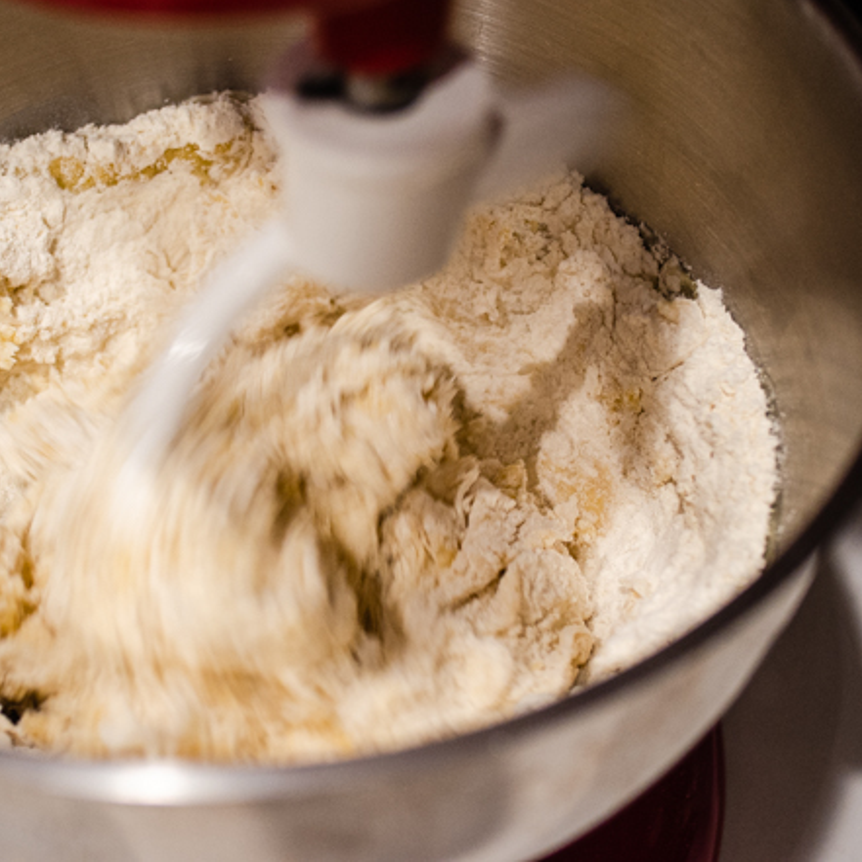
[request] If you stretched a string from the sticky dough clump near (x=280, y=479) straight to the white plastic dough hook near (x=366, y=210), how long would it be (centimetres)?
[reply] About 8.7 centimeters
